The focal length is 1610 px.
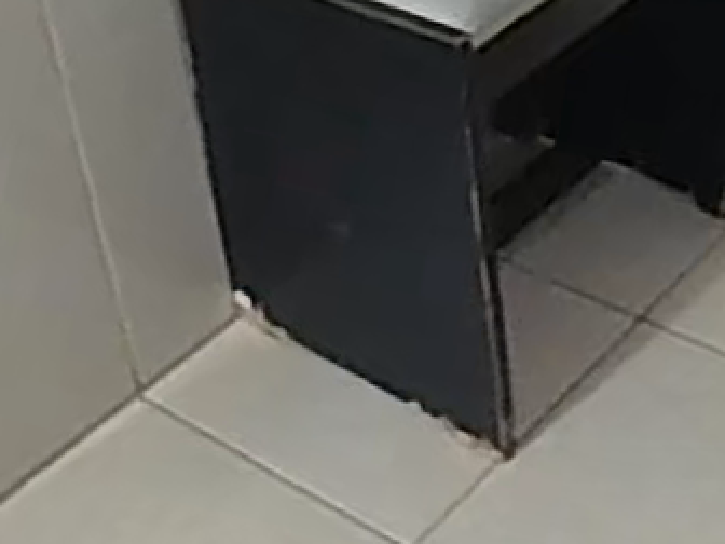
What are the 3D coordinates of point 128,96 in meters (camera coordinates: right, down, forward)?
(-0.233, -0.175, 1.599)

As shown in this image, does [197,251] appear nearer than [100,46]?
No

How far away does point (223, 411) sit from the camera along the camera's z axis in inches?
68.21

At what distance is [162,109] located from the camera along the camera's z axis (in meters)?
1.639

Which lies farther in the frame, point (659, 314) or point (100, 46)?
point (659, 314)

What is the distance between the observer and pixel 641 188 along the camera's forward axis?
192.7 cm

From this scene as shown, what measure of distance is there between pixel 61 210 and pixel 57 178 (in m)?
0.035

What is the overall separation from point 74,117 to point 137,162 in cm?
9.8

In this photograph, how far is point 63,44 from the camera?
1527mm

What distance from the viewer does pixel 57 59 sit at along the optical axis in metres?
1.530

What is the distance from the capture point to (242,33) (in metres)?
1.580

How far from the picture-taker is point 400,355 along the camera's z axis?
166.3cm

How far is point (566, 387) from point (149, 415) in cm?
44.7

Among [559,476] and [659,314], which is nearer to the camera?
[559,476]

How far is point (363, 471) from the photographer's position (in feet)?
5.407

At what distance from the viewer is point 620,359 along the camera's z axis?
177.4cm

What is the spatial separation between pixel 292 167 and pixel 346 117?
4.95 inches

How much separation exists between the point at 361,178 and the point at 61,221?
303 millimetres

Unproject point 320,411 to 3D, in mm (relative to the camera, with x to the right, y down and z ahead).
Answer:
(-45, 147, 1721)

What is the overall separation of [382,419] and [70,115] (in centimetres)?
45.4

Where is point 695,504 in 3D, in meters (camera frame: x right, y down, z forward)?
(0.330, 0.229, 1.606)
